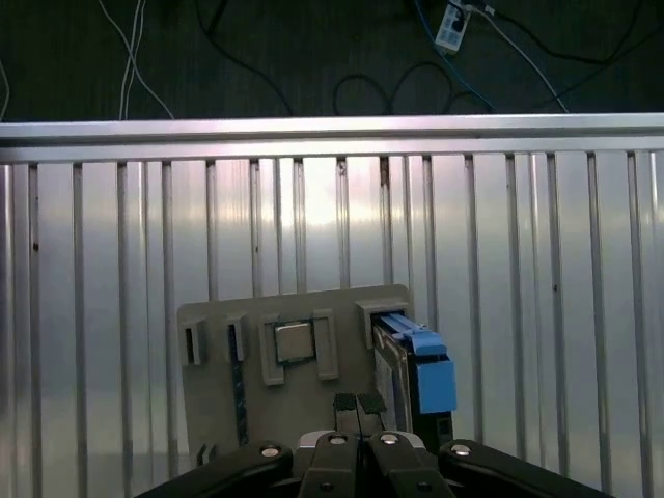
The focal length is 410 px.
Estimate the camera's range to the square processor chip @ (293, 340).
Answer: The camera is 356 mm from the square processor chip @ (293, 340).
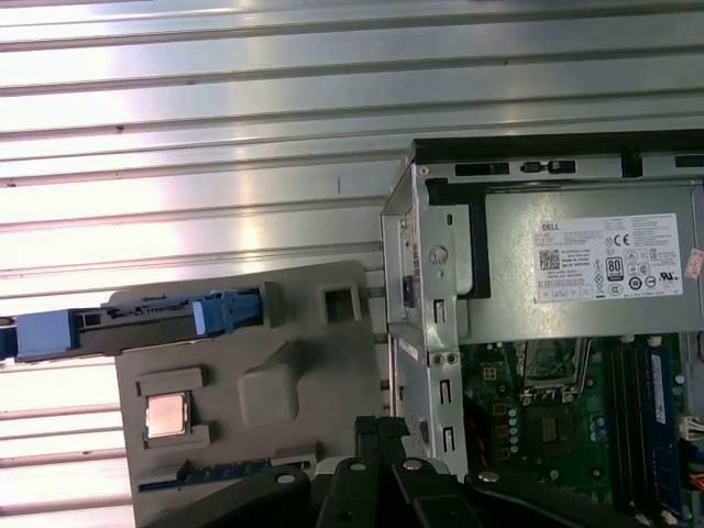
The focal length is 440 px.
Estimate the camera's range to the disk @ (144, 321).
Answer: The camera is 221 mm from the disk @ (144, 321).
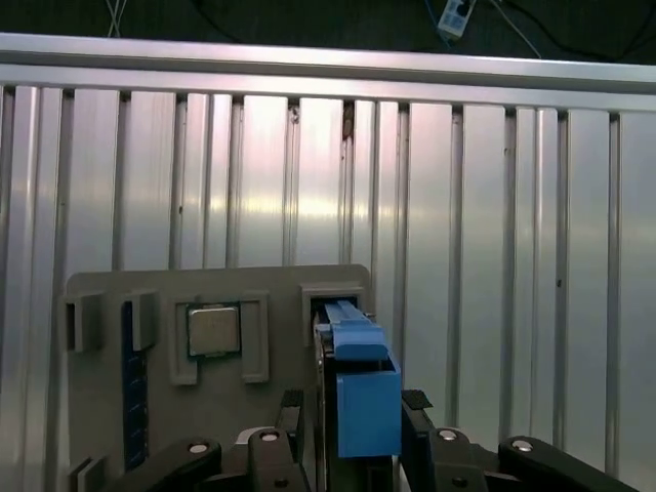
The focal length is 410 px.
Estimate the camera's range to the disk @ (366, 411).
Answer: The camera is 128 mm from the disk @ (366, 411).
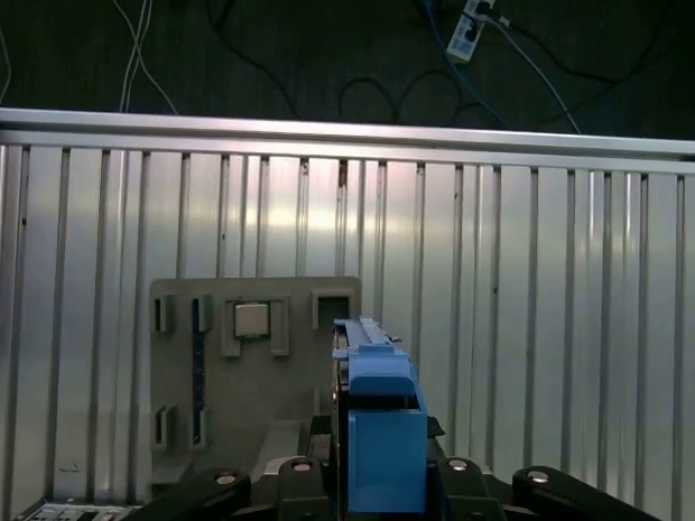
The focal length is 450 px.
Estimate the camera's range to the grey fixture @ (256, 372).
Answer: The camera is 435 mm from the grey fixture @ (256, 372).
